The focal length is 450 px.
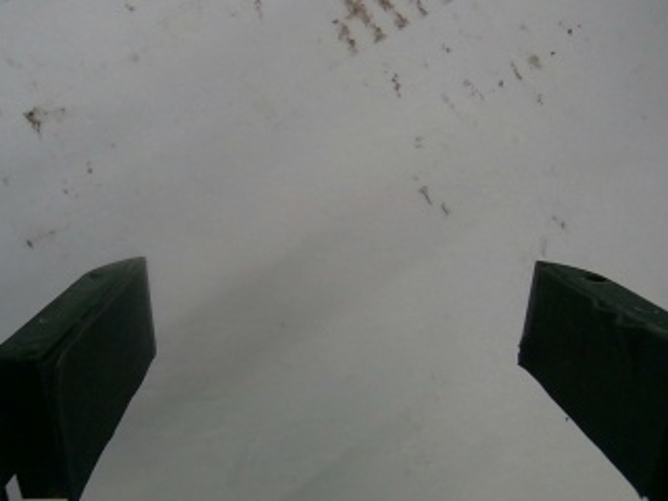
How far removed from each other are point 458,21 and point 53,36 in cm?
15.5

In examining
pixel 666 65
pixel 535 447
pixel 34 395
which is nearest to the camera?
pixel 34 395

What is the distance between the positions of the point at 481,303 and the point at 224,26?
14.5 cm

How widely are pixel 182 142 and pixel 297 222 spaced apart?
0.050m

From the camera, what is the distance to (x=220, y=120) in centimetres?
16.2

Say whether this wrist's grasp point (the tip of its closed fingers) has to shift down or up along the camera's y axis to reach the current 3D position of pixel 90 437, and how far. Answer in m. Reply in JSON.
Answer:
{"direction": "down", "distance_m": 0.022}

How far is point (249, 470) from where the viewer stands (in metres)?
0.159

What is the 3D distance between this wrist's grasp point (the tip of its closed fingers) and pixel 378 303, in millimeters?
64

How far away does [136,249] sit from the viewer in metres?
0.152

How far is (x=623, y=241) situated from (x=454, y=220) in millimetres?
79

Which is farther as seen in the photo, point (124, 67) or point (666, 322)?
point (124, 67)

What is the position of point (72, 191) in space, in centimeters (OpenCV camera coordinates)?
(-9.0, -2.1, 14.8)

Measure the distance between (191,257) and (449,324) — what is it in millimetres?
102

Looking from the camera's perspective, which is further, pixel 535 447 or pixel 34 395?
pixel 535 447

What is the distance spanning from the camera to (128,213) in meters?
0.152

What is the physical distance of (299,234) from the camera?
16.8cm

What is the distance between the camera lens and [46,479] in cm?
6.0

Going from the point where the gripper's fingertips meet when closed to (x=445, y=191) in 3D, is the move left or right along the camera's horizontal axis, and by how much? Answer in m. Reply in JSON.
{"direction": "right", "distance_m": 0.045}

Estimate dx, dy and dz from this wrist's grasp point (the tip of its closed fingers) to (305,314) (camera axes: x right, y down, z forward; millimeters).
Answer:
(-9, 16, 53)

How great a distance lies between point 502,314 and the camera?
188 millimetres

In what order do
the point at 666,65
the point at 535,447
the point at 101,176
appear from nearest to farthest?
1. the point at 101,176
2. the point at 535,447
3. the point at 666,65

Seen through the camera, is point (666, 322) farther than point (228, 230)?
No

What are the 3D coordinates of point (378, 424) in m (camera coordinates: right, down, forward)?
(0.016, 0.065, 0.172)

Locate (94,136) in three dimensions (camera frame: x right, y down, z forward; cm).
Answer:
(-8.3, -4.0, 15.1)

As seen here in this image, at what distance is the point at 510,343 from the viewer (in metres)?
0.188

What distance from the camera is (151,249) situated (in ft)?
0.504

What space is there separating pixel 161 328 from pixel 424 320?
98 mm
